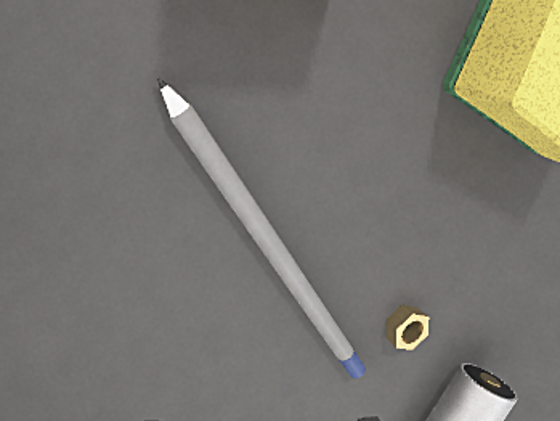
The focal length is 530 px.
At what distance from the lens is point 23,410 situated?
0.543 ft

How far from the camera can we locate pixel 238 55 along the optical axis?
155mm

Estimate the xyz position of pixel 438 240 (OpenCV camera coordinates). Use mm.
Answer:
(64, 12, 209)

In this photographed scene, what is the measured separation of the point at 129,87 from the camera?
146 mm

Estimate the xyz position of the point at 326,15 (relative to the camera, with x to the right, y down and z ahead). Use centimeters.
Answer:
(1.5, -6.1, 16.0)

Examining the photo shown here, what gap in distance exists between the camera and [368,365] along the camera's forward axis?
21.9cm

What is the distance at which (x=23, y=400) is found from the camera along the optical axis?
0.164 metres

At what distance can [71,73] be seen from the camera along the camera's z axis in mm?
138

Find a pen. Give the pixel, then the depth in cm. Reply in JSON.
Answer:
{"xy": [257, 225], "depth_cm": 16.8}

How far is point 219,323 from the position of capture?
184mm

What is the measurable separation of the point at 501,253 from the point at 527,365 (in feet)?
0.290

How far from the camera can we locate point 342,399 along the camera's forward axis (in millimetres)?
220

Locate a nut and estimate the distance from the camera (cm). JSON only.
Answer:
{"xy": [411, 331], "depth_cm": 21.7}
